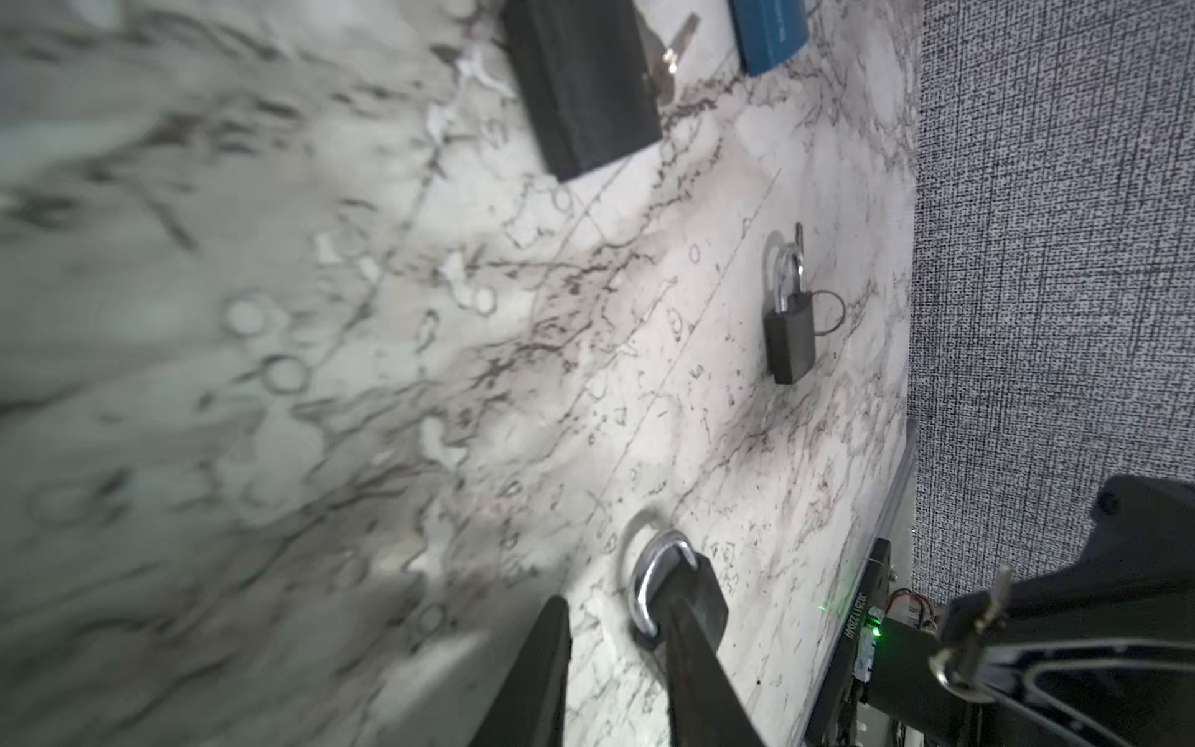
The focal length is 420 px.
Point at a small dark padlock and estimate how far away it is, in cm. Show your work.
Position in the image: (790, 335)
Edge pixels: (782, 248), (793, 383)
Size in the image = √((793 - 782)² + (383 - 248)²) = 135 px
Actual size ≈ 5.4 cm
Distance from the camera = focal length · actual size / size in the image = 420 · 5.4 / 135 = 16.8 cm
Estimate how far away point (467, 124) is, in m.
0.07
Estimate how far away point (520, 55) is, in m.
0.08
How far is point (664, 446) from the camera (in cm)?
12.7
